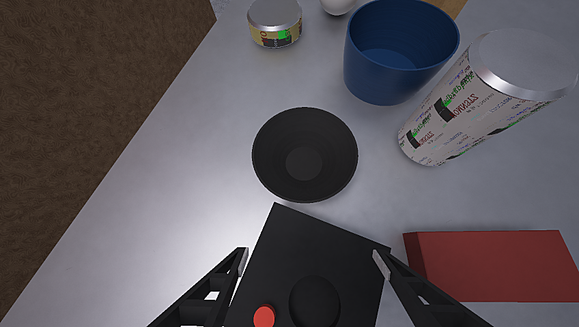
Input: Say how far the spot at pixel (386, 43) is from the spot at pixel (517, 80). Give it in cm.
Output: 21.1
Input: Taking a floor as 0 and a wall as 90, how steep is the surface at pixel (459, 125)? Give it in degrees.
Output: 90
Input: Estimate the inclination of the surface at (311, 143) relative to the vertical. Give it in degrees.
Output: 42
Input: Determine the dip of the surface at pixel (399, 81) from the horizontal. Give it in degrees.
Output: 87
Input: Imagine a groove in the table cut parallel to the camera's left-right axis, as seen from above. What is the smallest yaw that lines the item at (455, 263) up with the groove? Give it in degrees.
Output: 1
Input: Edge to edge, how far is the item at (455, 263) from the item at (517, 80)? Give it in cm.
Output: 7.3
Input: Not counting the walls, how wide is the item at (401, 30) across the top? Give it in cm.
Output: 11.7
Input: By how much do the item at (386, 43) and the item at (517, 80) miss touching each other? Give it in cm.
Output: 2.1
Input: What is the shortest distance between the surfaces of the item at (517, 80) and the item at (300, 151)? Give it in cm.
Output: 6.3
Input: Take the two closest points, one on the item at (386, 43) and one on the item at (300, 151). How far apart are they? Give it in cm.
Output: 6.2
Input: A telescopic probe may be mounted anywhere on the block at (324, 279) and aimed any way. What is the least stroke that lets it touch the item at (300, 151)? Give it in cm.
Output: 0.5
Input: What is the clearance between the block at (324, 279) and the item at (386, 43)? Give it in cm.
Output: 16.8
